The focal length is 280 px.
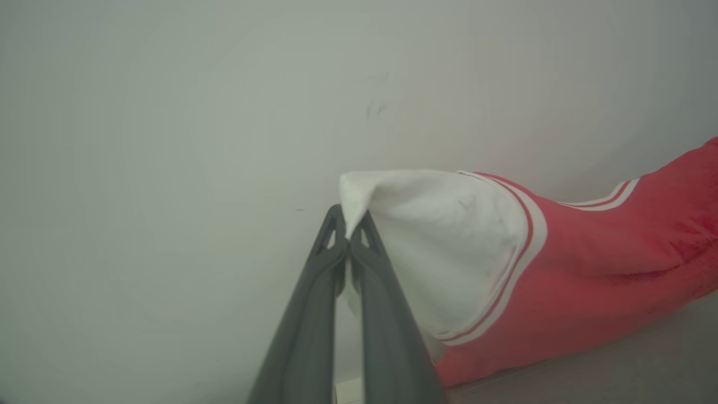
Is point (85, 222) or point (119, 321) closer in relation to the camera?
point (85, 222)

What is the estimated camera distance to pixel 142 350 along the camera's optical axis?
1.303 ft

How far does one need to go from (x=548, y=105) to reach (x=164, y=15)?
1.252ft

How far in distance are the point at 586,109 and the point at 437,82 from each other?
0.17m

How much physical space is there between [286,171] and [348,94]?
0.341 ft

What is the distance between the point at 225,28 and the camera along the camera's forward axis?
0.788 feet

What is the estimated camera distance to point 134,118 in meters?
0.27

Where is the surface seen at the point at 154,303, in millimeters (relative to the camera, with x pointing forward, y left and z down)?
(362, 278, 152)

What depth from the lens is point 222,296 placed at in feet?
1.19

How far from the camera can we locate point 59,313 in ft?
1.19

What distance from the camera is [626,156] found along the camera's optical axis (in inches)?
12.14

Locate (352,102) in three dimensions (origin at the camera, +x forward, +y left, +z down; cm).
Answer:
(27.2, 0.5, -9.1)

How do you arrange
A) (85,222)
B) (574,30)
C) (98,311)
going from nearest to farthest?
(574,30), (85,222), (98,311)

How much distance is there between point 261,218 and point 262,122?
11.2cm

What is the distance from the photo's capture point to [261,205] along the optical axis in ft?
1.02

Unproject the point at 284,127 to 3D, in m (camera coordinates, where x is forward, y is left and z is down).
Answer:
(0.279, 0.075, -0.067)

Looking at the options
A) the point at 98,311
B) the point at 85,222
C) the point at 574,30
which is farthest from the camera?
the point at 98,311

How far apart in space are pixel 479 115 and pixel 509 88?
38 millimetres

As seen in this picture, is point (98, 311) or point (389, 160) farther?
point (98, 311)

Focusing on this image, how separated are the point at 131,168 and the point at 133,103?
0.07 metres

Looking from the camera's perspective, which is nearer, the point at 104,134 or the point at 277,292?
the point at 104,134

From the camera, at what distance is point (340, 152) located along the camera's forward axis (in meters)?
0.29

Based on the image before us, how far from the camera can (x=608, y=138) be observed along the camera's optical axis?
0.30 meters
